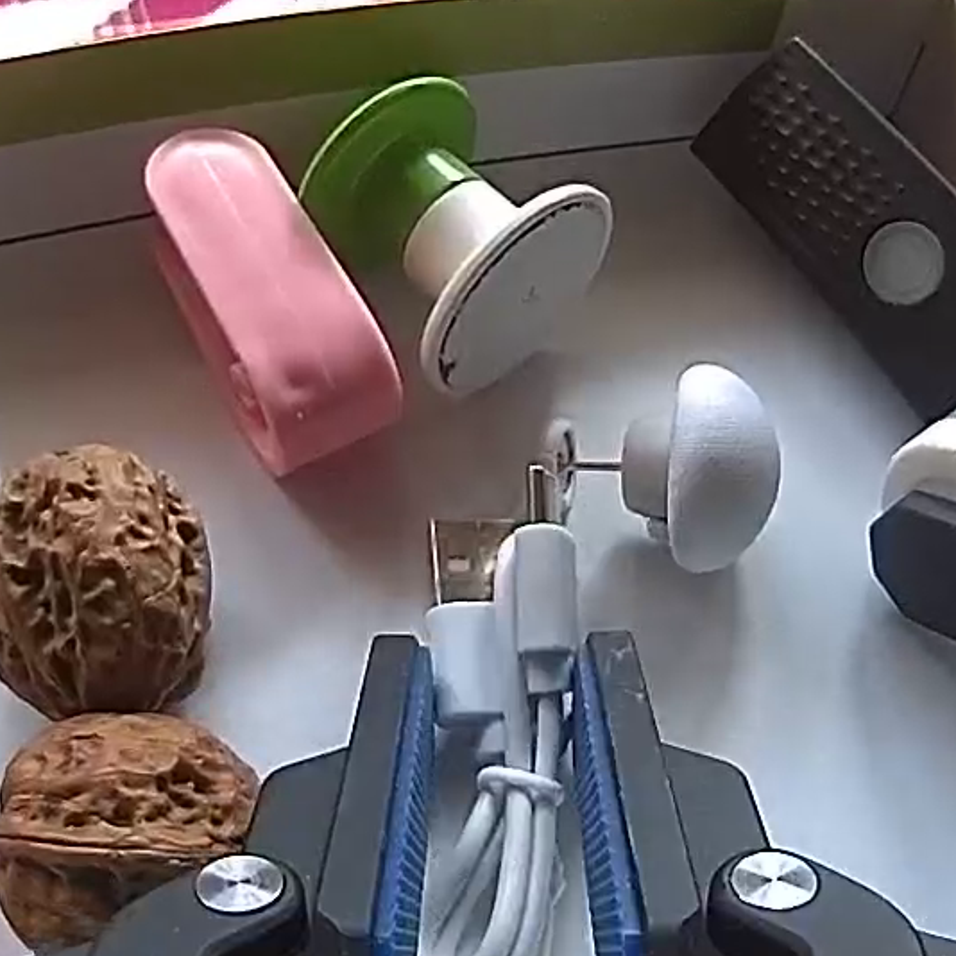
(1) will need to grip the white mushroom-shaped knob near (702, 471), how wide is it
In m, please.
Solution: I'd say 0.021 metres.
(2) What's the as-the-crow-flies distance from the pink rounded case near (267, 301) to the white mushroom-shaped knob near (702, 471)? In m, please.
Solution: Looks like 0.057 metres.
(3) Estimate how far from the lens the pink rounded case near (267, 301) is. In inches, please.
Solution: Depth: 5.3 inches.
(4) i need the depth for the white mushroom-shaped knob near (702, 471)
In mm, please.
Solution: Estimated at 128 millimetres.
